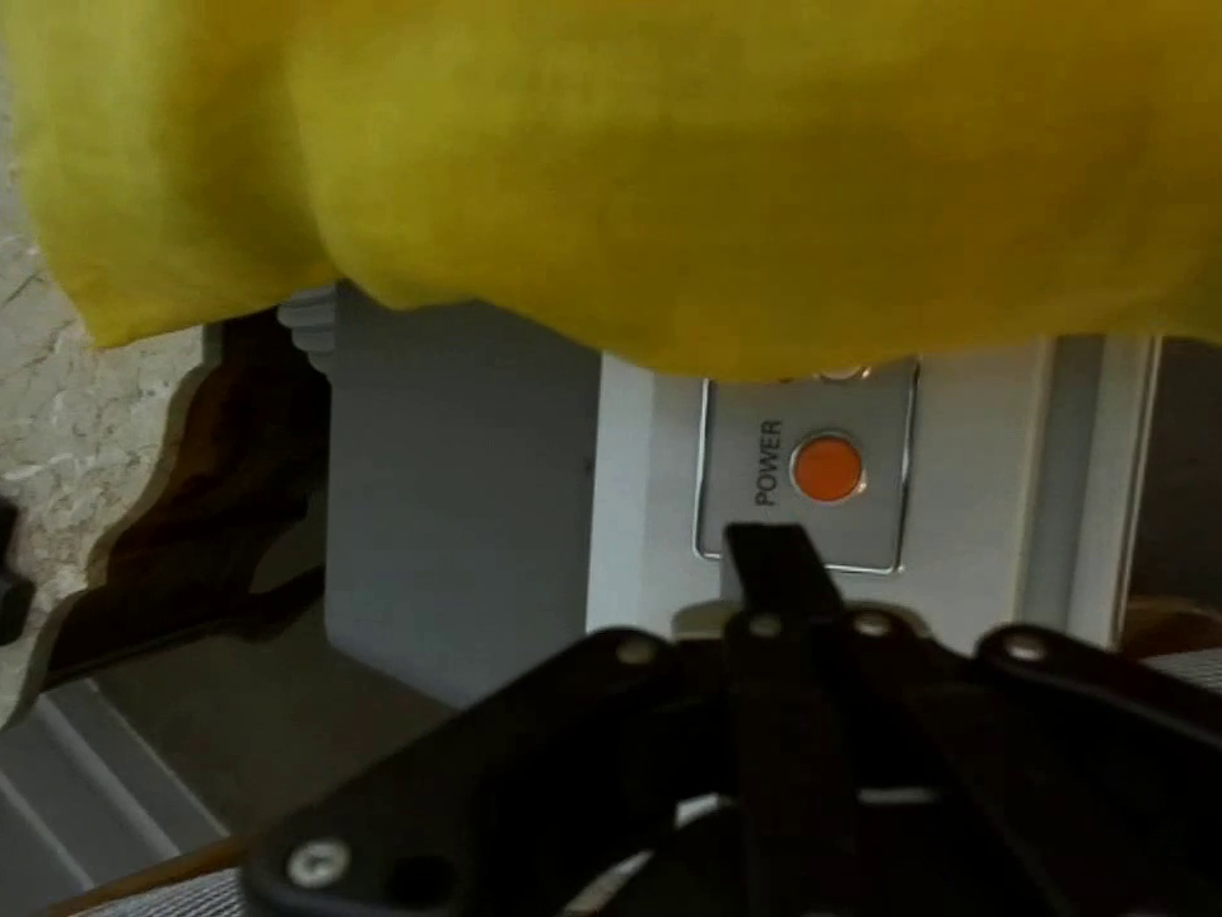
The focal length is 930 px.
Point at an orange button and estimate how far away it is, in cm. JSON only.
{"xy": [826, 469], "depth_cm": 21.5}
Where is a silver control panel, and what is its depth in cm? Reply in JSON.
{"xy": [877, 521], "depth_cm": 21.6}
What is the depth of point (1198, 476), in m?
0.925
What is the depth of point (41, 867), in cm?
120.3
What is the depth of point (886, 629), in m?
0.127
